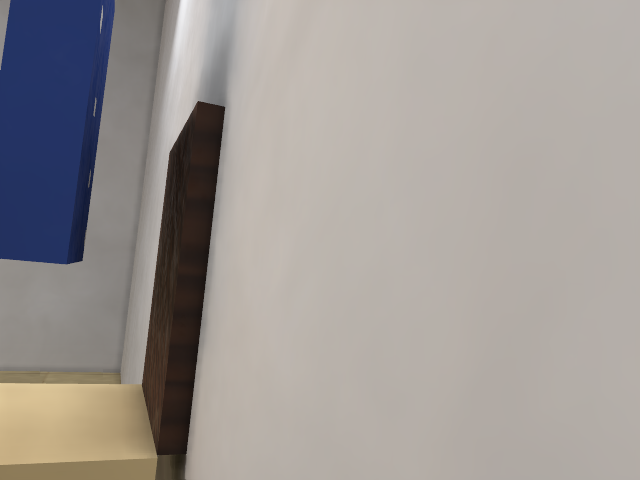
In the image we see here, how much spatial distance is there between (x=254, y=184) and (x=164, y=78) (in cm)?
209.8

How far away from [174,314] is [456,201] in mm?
578

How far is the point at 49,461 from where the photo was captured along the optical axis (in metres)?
0.64

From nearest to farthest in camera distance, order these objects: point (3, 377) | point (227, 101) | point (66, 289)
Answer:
point (227, 101)
point (3, 377)
point (66, 289)

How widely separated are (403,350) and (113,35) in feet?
11.69

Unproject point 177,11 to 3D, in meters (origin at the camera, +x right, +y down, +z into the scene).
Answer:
(-0.580, -0.930, 2.058)

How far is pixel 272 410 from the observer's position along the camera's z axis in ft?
1.28

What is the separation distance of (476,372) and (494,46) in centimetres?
12.4

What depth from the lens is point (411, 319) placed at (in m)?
0.23

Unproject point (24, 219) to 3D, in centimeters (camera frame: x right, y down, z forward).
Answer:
(-36.5, -2.5, 62.5)

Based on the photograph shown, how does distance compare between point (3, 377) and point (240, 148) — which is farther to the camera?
point (3, 377)

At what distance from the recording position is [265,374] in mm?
417

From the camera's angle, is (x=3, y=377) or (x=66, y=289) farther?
(x=66, y=289)

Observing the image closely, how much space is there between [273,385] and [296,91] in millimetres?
242

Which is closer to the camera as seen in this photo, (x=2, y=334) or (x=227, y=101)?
(x=227, y=101)

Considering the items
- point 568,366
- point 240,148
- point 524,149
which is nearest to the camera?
point 568,366

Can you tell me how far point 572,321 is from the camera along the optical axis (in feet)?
0.49

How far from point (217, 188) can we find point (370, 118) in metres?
0.47

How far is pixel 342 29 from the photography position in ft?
1.14

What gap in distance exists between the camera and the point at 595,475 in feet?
0.45

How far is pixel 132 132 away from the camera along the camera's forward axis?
3260 millimetres

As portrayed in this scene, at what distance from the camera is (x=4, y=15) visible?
3.01 meters

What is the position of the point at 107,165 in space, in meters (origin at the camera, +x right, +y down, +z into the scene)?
(-1.344, -0.471, 3.199)
